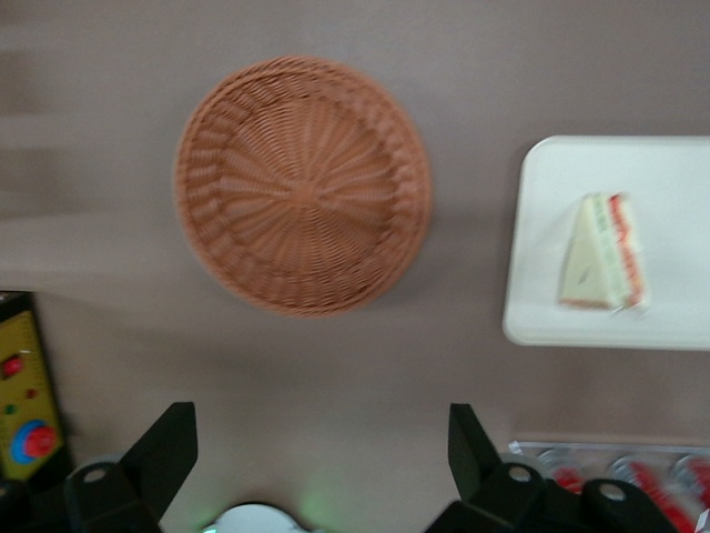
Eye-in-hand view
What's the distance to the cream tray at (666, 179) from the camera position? Roughly 20.0 inches from the viewpoint.
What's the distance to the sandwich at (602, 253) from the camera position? Roughly 20.5 inches from the viewpoint.
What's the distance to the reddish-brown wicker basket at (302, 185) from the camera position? Roughly 20.6 inches from the viewpoint.
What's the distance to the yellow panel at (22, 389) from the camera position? Roughly 23.4 inches from the viewpoint.
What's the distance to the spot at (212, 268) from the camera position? Roughly 20.7 inches from the viewpoint.
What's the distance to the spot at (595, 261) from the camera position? Roughly 21.3 inches from the viewpoint.
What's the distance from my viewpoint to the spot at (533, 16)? Somewhere near 18.3 inches.
